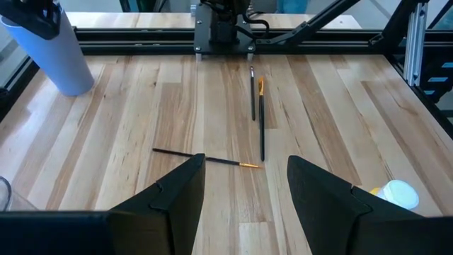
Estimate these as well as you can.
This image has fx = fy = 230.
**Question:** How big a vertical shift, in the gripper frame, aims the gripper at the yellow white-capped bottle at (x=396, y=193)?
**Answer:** Down by 6.8 cm.

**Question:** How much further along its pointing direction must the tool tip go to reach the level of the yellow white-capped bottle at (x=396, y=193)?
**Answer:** Roughly 7.6 cm.

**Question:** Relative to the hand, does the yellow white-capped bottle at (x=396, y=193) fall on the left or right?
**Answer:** Right.

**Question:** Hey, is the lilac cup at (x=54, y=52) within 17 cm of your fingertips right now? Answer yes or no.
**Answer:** No.

